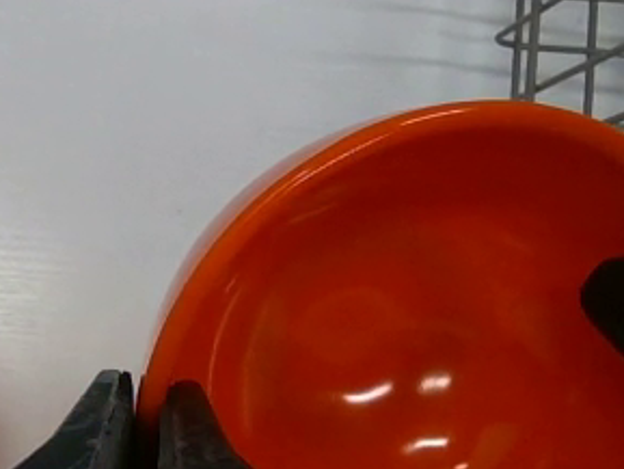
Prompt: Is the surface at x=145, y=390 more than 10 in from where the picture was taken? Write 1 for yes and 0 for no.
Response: 0

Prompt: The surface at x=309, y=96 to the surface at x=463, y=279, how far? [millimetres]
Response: 298 mm.

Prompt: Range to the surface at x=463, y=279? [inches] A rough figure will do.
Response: 7 in.

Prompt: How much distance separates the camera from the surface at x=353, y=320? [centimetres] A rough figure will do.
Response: 18 cm.

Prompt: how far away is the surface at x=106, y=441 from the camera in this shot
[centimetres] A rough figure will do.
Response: 10 cm.

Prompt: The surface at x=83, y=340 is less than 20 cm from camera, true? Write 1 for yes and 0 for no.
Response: 0

